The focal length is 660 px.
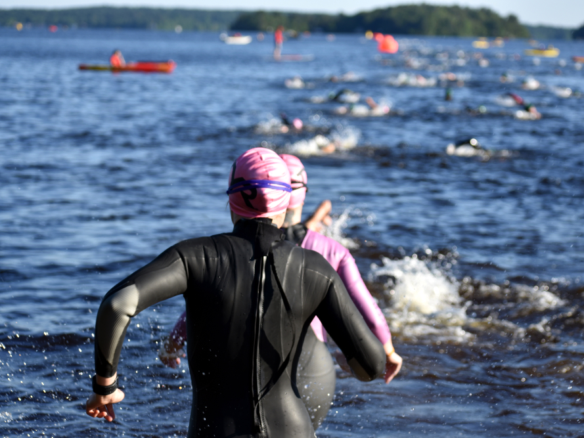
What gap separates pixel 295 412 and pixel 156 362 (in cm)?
371

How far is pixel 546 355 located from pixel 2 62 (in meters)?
59.4

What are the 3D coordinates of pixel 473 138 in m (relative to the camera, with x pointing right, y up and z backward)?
(5.30, 2.33, -19.24)

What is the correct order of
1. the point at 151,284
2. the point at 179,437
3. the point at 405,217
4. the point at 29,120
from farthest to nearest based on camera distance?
the point at 29,120
the point at 405,217
the point at 179,437
the point at 151,284

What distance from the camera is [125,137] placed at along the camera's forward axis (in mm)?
19635

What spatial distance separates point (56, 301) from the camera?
755cm

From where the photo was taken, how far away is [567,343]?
690 centimetres

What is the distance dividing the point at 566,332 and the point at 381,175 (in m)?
8.86

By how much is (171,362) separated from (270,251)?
49.7 inches

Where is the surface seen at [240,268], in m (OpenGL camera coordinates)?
(-0.19, -0.19, -2.47)

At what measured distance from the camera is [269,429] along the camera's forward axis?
2568mm

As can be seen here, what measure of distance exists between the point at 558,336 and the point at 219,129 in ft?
52.9

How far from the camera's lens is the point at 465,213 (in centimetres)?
1239

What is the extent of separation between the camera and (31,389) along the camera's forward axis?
551 centimetres

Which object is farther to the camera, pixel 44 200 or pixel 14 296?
pixel 44 200

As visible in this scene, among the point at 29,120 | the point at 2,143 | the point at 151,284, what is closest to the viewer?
the point at 151,284

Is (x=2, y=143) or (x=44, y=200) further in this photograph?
(x=2, y=143)

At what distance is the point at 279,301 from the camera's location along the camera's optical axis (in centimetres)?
250

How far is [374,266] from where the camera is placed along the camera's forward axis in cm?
917

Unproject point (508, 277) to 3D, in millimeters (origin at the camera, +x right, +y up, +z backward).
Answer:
(2922, -790, -8936)

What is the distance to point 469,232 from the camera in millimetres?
11155

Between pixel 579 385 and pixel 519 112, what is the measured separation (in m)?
22.2

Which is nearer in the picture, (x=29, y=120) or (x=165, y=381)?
(x=165, y=381)
